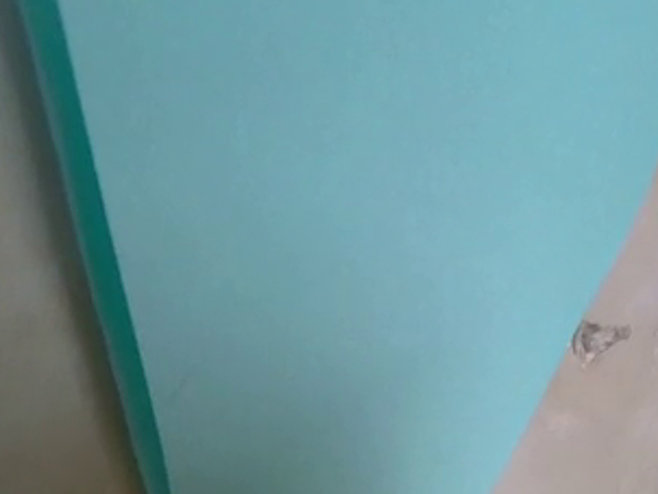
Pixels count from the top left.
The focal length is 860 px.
Tell me whether pixel 556,379 is closer to the camera than pixel 168,294.
Answer:
No
Tell me the distance between the camera and pixel 216,288. Give it in millimetres. No need to be exact. Just the number.
Answer:
68
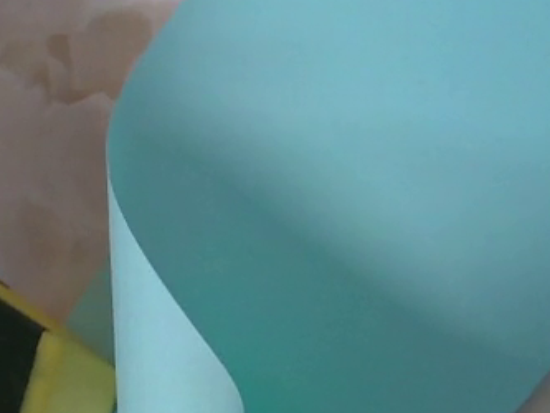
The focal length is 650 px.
Tell me whether pixel 90,118 is closer to the camera than pixel 308,230.
Answer:
No
Tell me the distance between the camera and pixel 537,40. Give it in millimetres. No need to be exact. Just the number.
Answer:
125
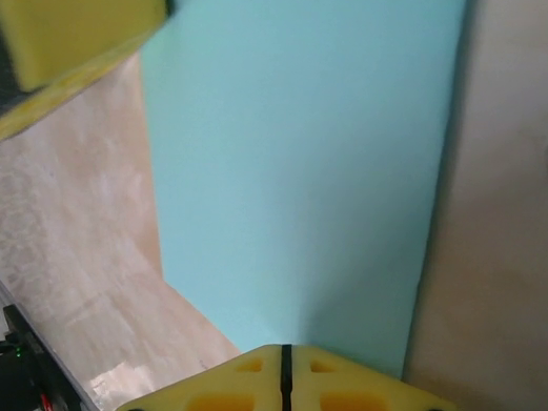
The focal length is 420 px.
Tell me whether pixel 369,182 is closer to the camera than pixel 212,224.
Answer:
Yes
Tell me the distance between the camera and pixel 424,55. Give it in millimetres. No need to be exact. Just the number.
Answer:
62
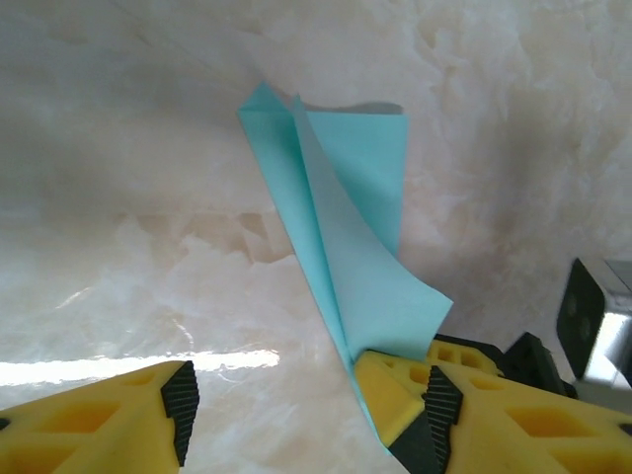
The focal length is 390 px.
Tell me whether pixel 533,234 is closer to the camera than pixel 59,83.
Answer:
No
Tell me the distance between the camera and pixel 93,68. Give it in millimetres. No need to be exact. Just the number.
Answer:
115
